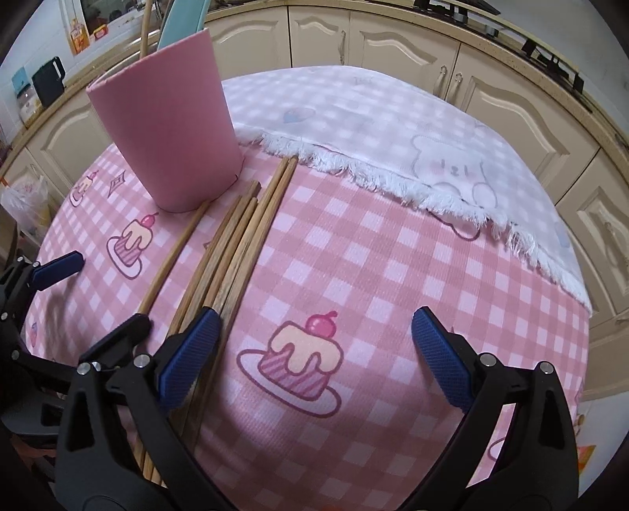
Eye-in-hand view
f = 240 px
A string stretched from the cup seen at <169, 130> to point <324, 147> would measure 113 mm.
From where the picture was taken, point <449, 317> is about 115 mm away.
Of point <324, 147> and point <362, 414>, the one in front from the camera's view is point <362, 414>.
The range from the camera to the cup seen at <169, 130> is 102 mm.
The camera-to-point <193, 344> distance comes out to 84 mm.
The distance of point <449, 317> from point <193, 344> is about 128 mm.
